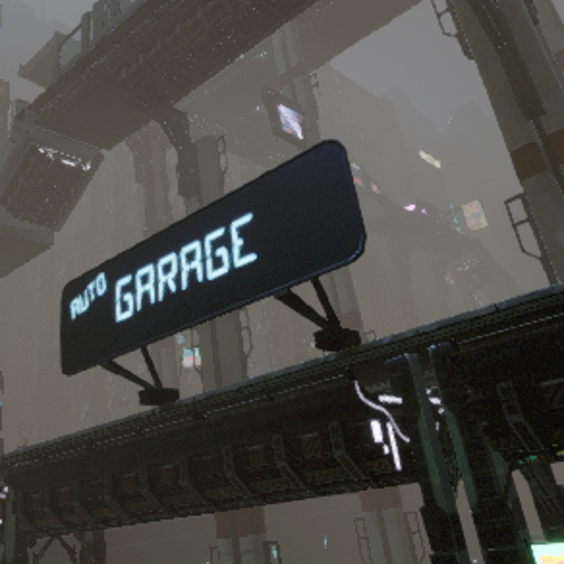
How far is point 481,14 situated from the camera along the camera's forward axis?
19.9m

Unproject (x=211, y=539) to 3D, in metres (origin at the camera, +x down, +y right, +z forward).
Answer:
(15.14, -4.45, 40.56)

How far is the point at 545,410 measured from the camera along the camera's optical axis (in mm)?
9638

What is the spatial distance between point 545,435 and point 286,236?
4698 mm

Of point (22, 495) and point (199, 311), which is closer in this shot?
point (199, 311)

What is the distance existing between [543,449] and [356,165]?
60.9 meters

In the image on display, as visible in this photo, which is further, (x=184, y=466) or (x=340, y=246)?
(x=184, y=466)

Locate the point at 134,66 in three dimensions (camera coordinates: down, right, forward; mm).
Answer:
(-10086, -6872, 27055)

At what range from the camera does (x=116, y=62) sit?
27265 mm

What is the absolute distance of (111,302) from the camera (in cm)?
1255

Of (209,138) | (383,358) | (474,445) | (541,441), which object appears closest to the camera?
(541,441)

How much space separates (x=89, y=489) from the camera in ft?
52.3

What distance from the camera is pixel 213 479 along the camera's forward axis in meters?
13.7

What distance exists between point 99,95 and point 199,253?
21801mm

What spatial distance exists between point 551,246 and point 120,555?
1100 inches

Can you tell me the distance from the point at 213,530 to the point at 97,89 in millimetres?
27702

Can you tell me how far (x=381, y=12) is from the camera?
1729 inches

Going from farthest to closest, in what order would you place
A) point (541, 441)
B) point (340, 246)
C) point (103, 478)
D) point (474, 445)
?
point (103, 478), point (474, 445), point (541, 441), point (340, 246)

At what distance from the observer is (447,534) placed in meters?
10.6

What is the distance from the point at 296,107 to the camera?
131 ft

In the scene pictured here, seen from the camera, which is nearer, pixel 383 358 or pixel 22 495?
pixel 383 358

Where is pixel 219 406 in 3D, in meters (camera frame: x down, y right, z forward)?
(2.62, -1.44, 14.37)

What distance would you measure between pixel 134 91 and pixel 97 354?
743 inches
